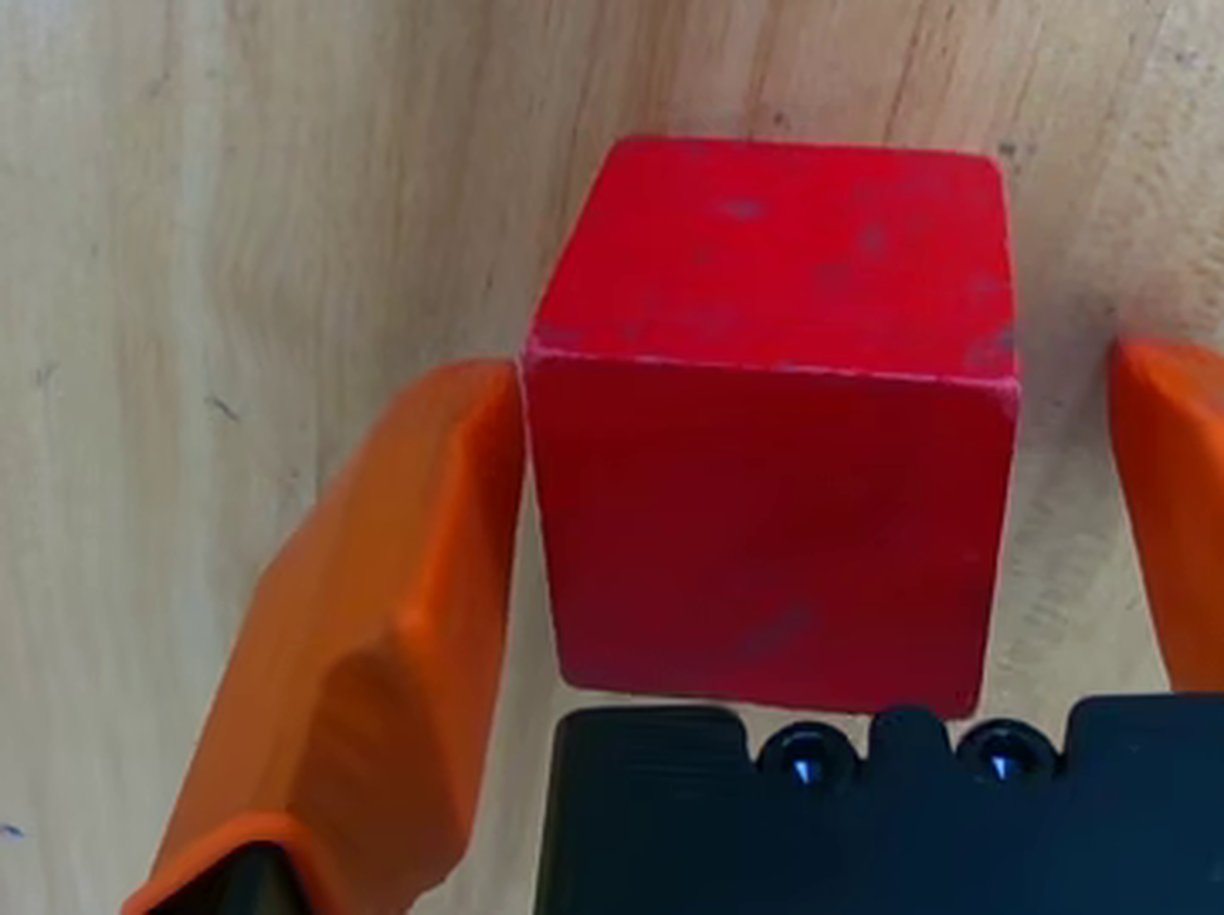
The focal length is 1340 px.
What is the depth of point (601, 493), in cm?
11.1
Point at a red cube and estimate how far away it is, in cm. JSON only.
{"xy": [771, 421], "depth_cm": 10.4}
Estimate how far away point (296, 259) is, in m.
0.15
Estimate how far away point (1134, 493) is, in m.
0.14
